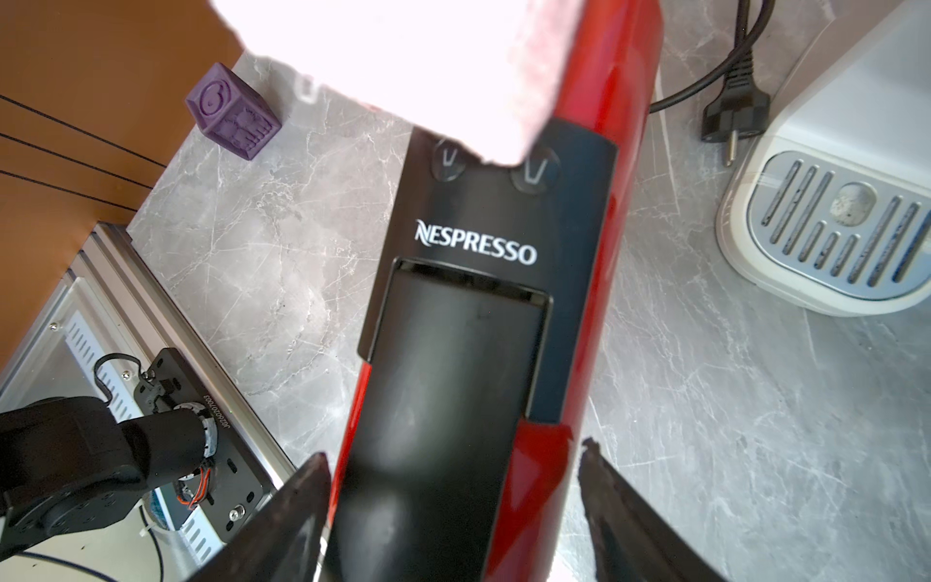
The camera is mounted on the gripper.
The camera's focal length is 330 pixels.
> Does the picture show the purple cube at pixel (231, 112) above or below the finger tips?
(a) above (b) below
(a)
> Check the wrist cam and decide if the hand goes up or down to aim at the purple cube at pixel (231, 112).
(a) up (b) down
(a)
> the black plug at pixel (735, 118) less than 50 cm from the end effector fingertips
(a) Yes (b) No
(a)
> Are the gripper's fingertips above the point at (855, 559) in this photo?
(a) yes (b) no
(a)
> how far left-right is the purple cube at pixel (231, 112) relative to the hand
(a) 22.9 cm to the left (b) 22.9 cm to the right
(a)
